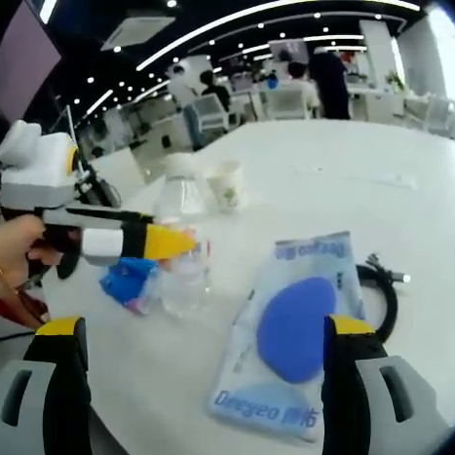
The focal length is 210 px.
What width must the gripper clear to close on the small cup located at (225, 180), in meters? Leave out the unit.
0.056
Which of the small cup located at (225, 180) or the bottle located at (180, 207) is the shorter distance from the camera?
bottle
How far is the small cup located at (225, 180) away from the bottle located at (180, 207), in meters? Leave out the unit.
0.182
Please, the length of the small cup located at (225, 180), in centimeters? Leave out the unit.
9.2
